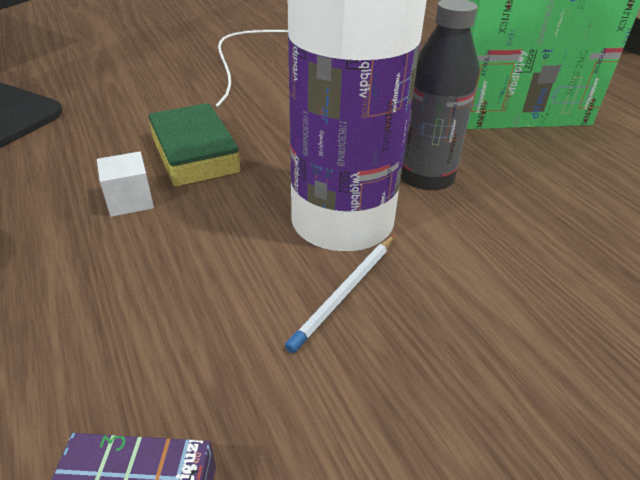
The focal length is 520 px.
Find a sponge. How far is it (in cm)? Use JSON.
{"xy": [194, 144], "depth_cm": 48.1}
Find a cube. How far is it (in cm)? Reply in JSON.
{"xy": [124, 183], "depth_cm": 42.9}
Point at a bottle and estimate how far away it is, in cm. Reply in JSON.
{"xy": [442, 98], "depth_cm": 42.4}
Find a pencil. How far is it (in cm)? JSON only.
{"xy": [336, 298], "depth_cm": 36.7}
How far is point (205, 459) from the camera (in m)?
0.256
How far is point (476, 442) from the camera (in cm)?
29.6
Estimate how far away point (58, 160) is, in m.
0.508
